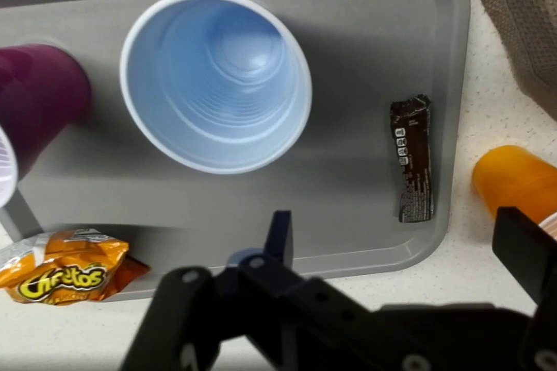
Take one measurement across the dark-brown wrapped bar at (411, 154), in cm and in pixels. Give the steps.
True span ≈ 11.8 cm
Edges: (409, 97), (414, 222)
Span in the image = √((414 − 409)² + (222 − 97)²) = 125 px
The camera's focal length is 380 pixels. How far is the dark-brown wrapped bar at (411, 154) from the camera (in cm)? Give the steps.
Distance = focal length × true span / span in the image = 380 × 11.8 / 125 = 35.9 cm
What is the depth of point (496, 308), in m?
0.10
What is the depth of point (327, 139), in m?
0.34
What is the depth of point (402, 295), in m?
0.44
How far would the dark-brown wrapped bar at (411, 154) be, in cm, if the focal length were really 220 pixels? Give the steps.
Distance = focal length × true span / span in the image = 220 × 11.8 / 125 = 20.8 cm
